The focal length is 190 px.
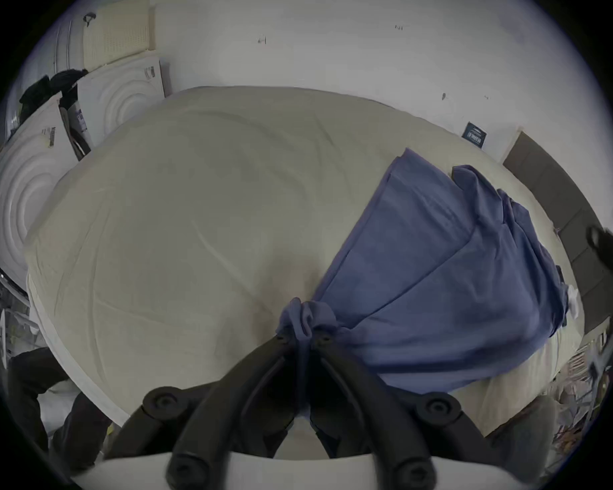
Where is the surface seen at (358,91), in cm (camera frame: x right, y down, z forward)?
(26.8, -79.1, 73.8)

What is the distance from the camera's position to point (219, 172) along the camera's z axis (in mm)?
218

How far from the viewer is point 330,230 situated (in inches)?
7.24

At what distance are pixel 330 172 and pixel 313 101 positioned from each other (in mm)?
443

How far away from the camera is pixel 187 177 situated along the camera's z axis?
0.686 feet

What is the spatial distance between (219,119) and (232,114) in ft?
0.125

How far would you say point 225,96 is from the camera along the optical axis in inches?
19.11

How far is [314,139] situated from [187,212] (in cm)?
23.0

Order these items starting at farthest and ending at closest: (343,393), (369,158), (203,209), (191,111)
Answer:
(191,111) → (369,158) → (203,209) → (343,393)

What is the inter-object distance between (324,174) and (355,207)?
0.209ft

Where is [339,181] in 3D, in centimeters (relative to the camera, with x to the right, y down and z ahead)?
(4.2, -8.1, 22.8)

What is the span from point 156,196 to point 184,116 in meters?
0.357

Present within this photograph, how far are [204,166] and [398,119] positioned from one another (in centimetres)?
66.3

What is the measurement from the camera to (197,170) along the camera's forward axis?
21.8 cm

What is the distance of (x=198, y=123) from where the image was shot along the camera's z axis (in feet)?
1.046

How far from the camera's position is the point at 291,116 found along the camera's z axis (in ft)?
1.164

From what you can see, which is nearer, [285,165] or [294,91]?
[285,165]

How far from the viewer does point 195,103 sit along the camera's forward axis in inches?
17.30

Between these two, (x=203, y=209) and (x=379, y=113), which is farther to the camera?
(x=379, y=113)

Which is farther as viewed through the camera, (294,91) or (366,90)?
(366,90)

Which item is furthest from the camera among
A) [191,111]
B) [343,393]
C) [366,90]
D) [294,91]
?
[366,90]

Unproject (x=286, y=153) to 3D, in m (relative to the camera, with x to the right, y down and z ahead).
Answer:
(-0.028, -0.133, 0.254)

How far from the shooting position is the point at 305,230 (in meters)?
0.181
